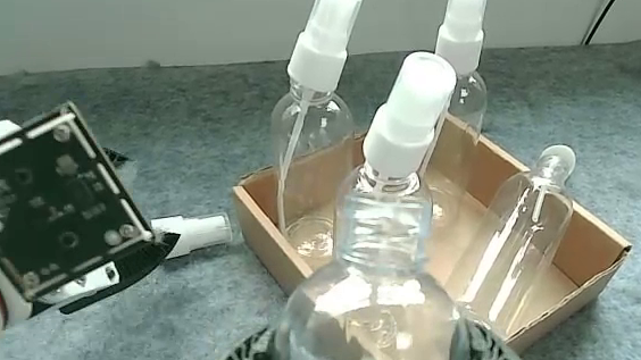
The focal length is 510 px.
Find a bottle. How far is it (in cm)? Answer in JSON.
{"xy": [310, 118], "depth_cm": 23.8}
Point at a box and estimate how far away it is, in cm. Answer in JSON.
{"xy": [593, 250], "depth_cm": 28.6}
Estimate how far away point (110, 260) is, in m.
0.136
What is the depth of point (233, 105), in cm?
40.4
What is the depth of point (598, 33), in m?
0.528
